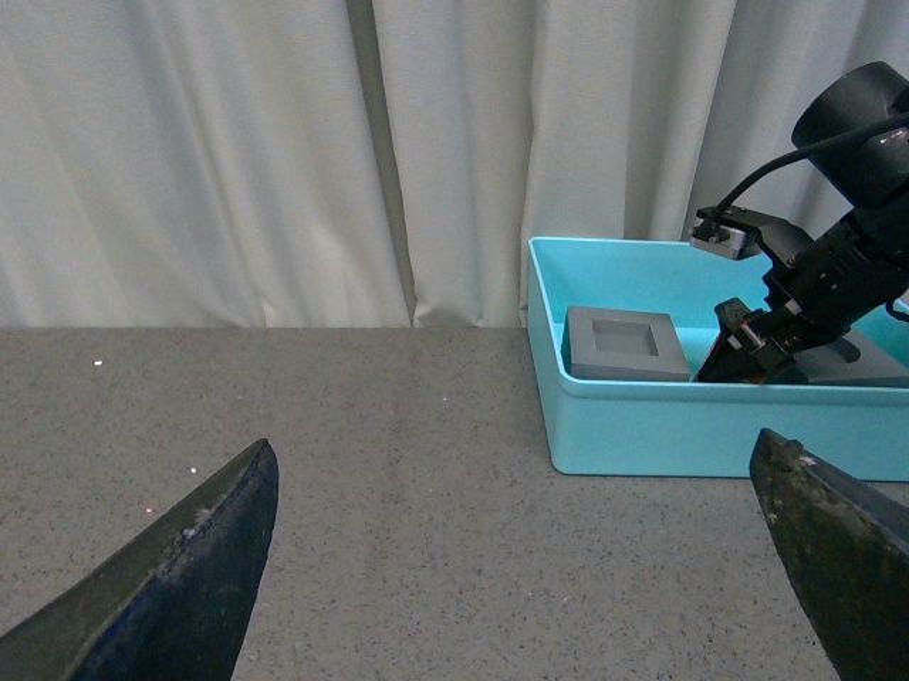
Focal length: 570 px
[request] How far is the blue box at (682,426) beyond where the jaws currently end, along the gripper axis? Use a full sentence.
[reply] Projected onto the approach axis, the distance from the fingertips to the blue box at (682,426) comes to 9.7 in.
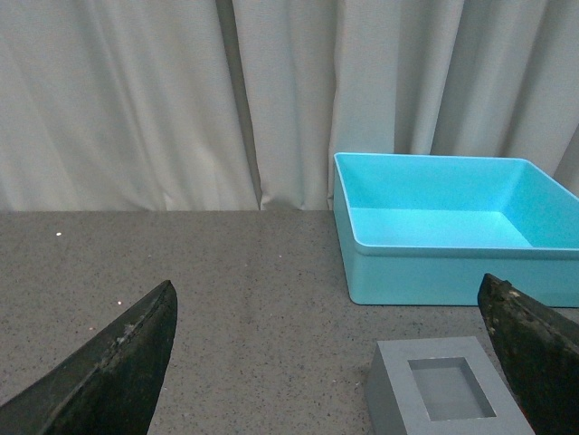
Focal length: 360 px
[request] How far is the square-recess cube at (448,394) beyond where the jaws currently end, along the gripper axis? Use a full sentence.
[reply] Projected onto the approach axis, the distance from the fingertips to the square-recess cube at (448,394) comes to 3.9 in.
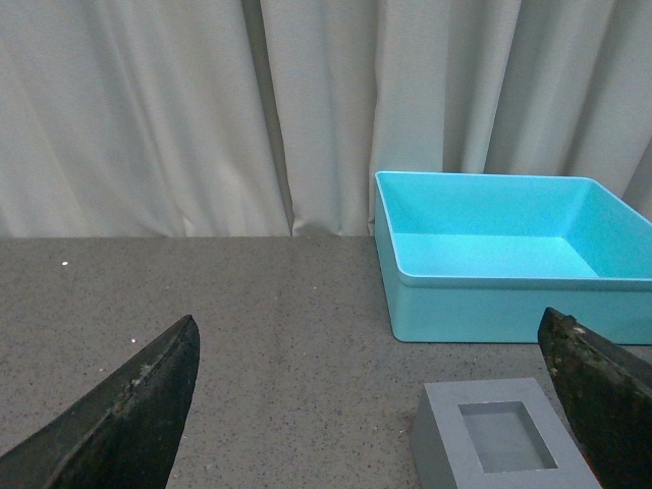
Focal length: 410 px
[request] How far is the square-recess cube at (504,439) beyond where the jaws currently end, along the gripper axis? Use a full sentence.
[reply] Projected onto the approach axis, the distance from the fingertips to the square-recess cube at (504,439) comes to 4.1 in.
